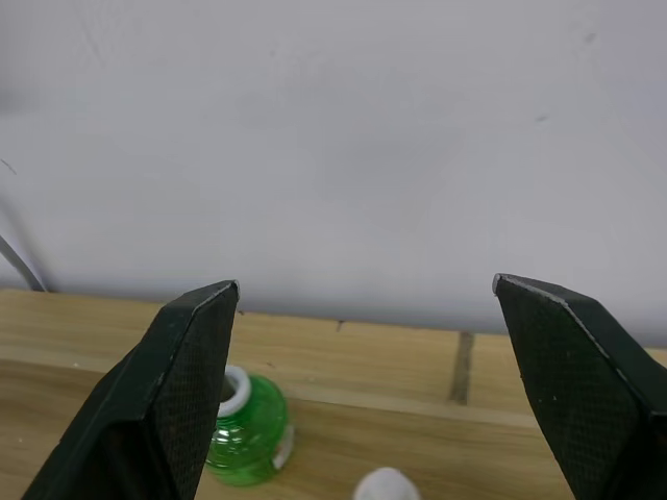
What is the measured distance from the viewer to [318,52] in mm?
167

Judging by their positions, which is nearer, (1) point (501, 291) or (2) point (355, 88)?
(1) point (501, 291)

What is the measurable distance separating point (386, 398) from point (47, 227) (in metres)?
0.248

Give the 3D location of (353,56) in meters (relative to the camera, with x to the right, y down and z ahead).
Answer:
(0.008, -0.077, 0.165)

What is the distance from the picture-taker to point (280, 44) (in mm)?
167

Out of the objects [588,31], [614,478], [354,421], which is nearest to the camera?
[614,478]

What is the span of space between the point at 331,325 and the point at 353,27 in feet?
0.550

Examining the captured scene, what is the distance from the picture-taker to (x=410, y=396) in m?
0.210

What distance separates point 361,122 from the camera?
0.598 feet

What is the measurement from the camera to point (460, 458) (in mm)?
180

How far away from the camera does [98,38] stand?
0.182 m

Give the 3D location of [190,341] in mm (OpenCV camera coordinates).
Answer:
(-25, 16, 70)

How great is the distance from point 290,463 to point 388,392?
6.0 centimetres

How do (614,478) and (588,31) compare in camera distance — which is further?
(588,31)

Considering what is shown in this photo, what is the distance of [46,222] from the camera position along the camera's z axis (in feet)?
0.888

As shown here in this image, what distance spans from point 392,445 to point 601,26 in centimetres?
19.0

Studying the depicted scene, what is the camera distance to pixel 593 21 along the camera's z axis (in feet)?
0.466
